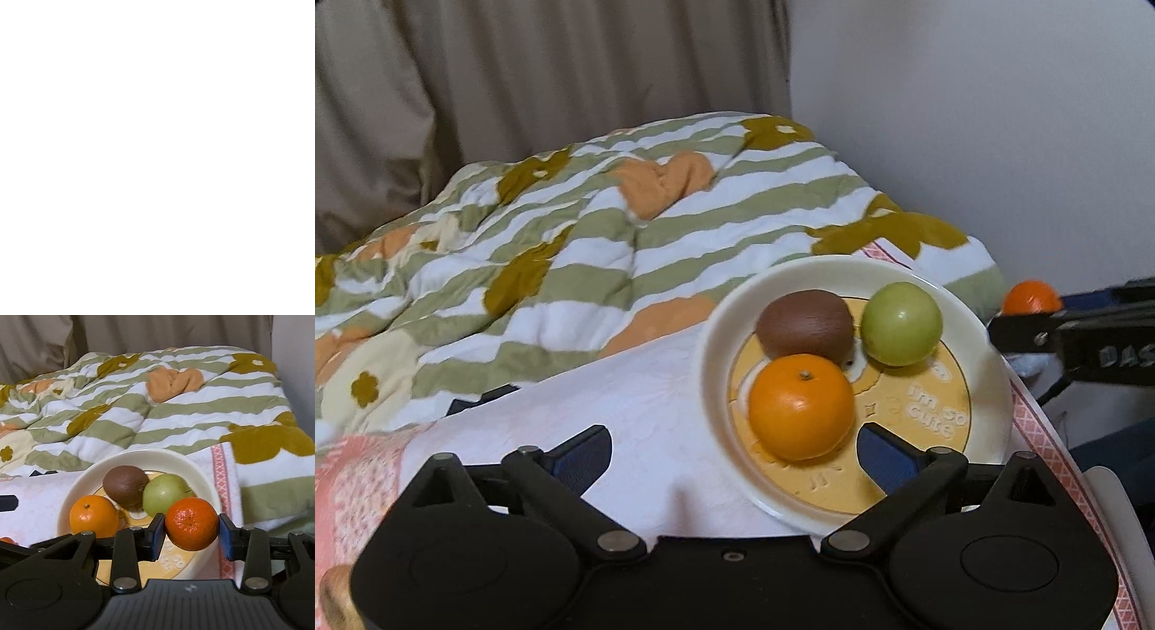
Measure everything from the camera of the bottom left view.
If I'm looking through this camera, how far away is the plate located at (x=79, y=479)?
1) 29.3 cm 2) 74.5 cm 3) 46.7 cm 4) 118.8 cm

1

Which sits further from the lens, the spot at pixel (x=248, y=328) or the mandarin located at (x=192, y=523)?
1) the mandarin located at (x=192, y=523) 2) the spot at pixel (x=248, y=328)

2

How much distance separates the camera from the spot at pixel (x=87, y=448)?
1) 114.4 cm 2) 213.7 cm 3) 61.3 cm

3

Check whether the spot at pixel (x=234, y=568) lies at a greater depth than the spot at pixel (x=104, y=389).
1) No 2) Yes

1

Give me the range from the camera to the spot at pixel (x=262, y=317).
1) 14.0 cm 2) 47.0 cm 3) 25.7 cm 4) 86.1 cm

4

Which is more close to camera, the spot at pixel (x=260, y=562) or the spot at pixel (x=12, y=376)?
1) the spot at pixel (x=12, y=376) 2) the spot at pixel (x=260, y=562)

2

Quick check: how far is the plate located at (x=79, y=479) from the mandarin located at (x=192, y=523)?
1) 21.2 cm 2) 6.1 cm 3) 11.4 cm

1

